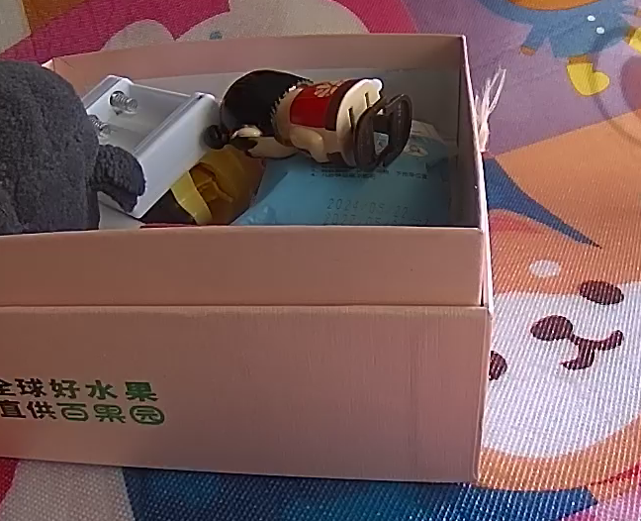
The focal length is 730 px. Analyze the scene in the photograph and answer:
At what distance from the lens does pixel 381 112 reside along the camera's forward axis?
22.9 cm

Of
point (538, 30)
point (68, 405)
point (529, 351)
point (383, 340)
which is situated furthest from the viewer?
point (538, 30)

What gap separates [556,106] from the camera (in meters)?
0.35

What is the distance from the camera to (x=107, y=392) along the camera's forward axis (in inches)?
6.73

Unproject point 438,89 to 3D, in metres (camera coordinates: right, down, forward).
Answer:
(0.045, -0.069, 0.289)

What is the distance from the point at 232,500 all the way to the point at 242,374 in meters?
0.03

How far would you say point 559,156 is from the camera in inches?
13.43

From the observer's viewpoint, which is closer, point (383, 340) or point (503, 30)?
point (383, 340)

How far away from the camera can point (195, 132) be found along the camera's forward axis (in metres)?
0.24

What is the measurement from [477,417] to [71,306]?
0.10m

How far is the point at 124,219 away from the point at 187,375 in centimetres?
5.1

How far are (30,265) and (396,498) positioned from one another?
10.1cm

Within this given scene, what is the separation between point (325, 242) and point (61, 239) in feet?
0.19

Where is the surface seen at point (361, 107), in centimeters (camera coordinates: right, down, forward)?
(1.2, -4.8, 22.9)

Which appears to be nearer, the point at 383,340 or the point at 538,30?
the point at 383,340

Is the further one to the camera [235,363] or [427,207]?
[427,207]

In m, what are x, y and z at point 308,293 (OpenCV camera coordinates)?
(-0.003, 0.007, 0.151)

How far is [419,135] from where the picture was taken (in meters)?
0.26

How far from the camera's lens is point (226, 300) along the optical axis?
15.5 centimetres

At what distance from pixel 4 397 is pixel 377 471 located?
98mm

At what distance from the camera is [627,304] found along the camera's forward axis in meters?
0.24

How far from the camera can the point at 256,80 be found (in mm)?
244

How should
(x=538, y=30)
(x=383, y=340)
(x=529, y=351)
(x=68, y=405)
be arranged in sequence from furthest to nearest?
(x=538, y=30)
(x=529, y=351)
(x=68, y=405)
(x=383, y=340)
